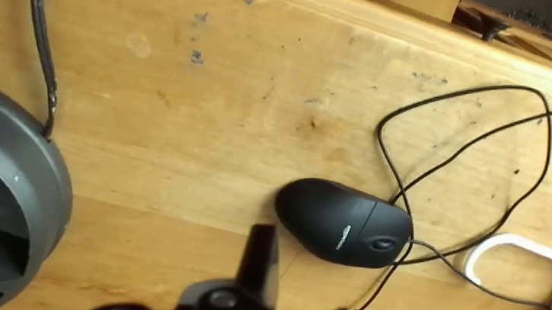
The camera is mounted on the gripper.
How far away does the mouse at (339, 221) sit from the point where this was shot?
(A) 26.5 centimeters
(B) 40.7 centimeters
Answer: (B) 40.7 centimeters
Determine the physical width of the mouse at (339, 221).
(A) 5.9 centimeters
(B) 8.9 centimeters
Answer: (A) 5.9 centimeters
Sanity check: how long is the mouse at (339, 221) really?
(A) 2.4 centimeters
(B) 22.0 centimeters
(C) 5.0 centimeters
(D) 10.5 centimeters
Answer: (D) 10.5 centimeters
